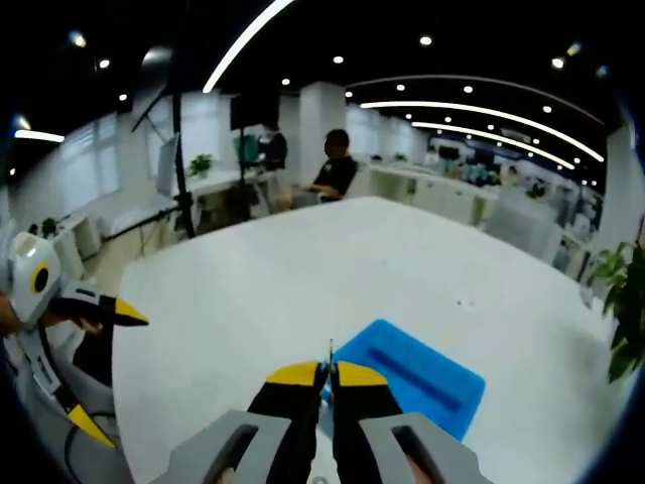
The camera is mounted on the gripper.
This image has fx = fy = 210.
Input: Which one is farther, camera-wise: the spot at (400, 117) or the spot at (190, 99)? Answer in a sentence.
Output: Of the spot at (400, 117) and the spot at (190, 99), the camera is farther from the spot at (400, 117).
Input: Compute the norm of the vector from the spot at (268, 139) to the spot at (416, 284). Answer in a sentence.
Output: The spot at (268, 139) and the spot at (416, 284) sit about 2.46 m from each other.
Input: Looking at this photo, what's the depth of the spot at (316, 101)? Answer in a sentence.
Output: Relative to the camera, the spot at (316, 101) sits at a depth of 2.84 m.
Input: Give me the depth of the spot at (416, 284). Answer in a sentence.
Output: The distance between the lens and the spot at (416, 284) is 0.41 m.
Input: Compute the norm of the vector from the spot at (374, 363) to the spot at (400, 117). Answer in a sentence.
Output: From the spot at (374, 363) to the spot at (400, 117) it is 5.94 m.
Input: Based on this photo, what's the distance between the spot at (190, 99) and the spot at (316, 101)? Reply in plain English.
Output: Straight-line distance, the spot at (190, 99) to the spot at (316, 101): 2.38 m.
